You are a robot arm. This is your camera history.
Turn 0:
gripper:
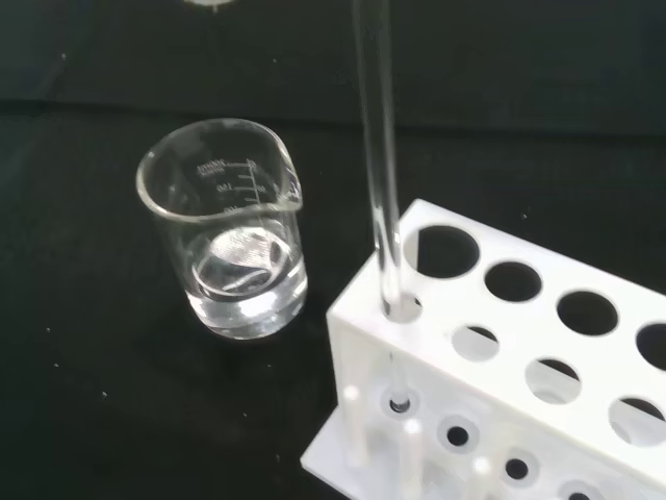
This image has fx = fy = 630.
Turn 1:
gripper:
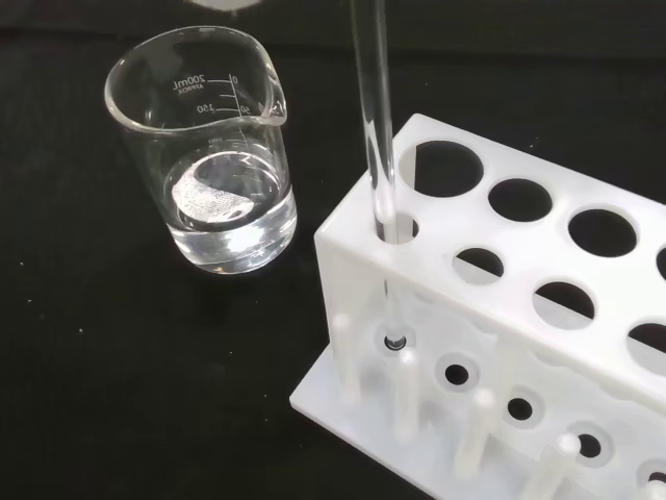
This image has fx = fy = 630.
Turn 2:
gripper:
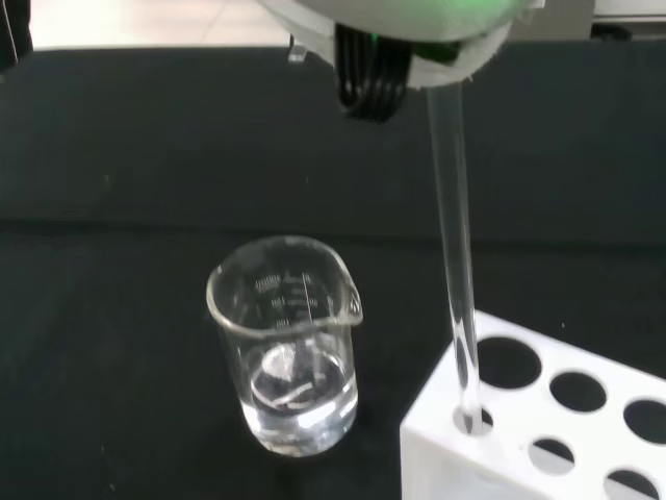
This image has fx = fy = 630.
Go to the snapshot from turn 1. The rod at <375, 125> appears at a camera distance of 7.1 inches.
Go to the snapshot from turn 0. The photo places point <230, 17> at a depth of 21.6 inches.
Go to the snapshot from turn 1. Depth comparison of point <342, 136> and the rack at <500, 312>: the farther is point <342, 136>.
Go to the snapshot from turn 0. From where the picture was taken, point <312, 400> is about 12.4 inches away.
